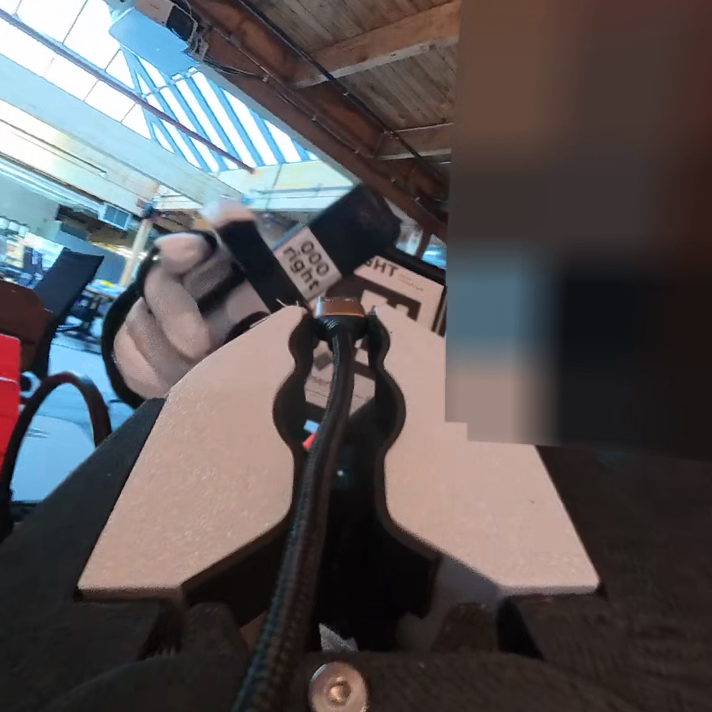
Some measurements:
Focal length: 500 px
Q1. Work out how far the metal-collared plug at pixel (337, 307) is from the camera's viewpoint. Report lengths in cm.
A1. 12.8

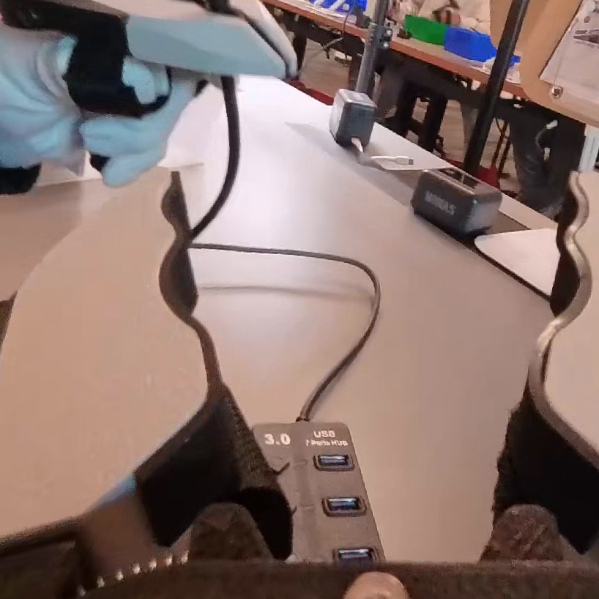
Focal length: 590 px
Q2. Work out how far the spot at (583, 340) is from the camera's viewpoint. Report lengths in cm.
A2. 7.9

